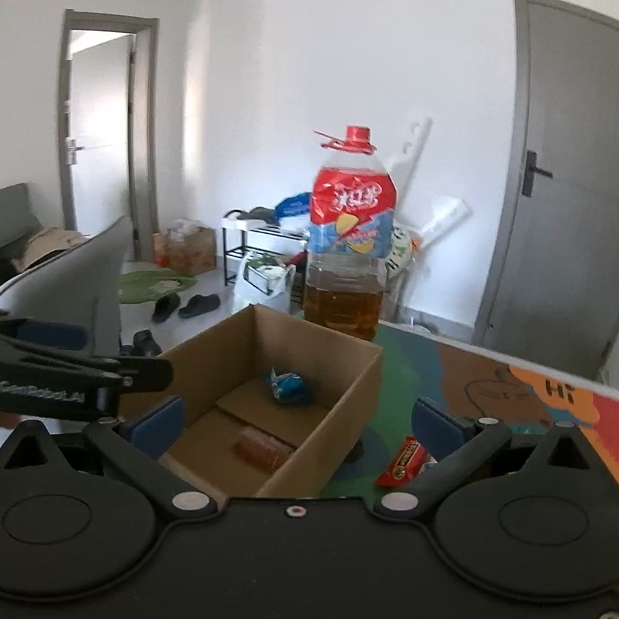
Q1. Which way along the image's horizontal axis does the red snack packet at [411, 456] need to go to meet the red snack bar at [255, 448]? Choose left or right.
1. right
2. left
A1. 2

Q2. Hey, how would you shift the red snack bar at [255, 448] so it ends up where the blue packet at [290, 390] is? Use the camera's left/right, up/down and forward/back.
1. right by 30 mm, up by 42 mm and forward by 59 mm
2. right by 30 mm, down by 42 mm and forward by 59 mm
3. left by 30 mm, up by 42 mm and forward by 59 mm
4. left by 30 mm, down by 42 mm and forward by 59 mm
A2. 1

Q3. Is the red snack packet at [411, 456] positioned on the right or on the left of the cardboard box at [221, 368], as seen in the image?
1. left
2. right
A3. 2

